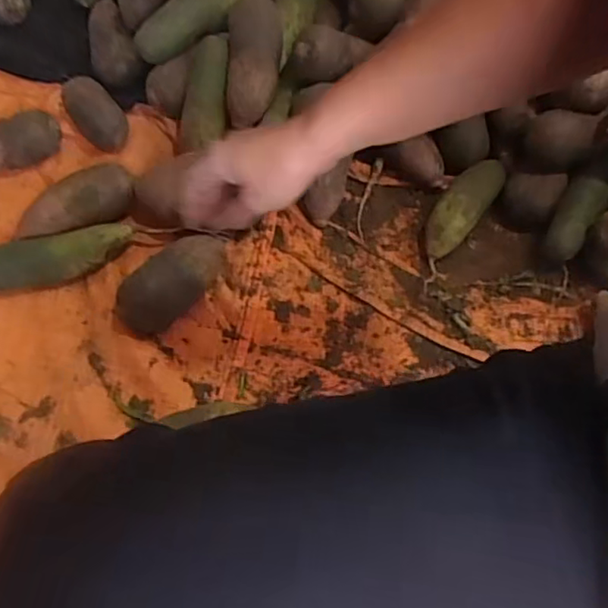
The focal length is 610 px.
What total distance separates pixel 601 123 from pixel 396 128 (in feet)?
1.36

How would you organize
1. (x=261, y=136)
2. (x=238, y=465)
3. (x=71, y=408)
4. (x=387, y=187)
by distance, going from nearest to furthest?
(x=238, y=465) → (x=261, y=136) → (x=71, y=408) → (x=387, y=187)

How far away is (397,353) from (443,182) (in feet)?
0.80

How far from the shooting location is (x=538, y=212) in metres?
0.74

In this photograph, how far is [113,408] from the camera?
2.183ft

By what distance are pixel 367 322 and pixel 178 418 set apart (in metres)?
0.24

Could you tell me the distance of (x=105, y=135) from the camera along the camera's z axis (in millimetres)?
774

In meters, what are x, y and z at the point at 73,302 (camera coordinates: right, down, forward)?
(-0.272, -0.002, 0.715)

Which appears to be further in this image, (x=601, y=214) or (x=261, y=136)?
(x=601, y=214)

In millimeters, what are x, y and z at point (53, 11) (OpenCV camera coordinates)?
(-372, -434, 899)

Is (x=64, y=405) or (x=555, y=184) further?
(x=555, y=184)

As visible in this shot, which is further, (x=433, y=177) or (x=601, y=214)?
(x=433, y=177)

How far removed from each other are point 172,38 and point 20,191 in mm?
276

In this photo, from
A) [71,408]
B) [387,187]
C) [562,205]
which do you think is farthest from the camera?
[387,187]

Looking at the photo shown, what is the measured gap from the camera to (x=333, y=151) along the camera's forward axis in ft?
1.33

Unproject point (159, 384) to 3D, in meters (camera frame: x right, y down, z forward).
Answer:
(-0.160, 0.090, 0.672)

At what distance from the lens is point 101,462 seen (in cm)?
23.1

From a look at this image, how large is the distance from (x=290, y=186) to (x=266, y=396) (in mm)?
305

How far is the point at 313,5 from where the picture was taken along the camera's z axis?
2.944 ft

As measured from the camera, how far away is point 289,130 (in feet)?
1.34

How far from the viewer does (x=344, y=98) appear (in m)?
0.38

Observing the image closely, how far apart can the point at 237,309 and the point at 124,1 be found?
1.450 feet

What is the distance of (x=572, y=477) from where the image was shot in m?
0.28
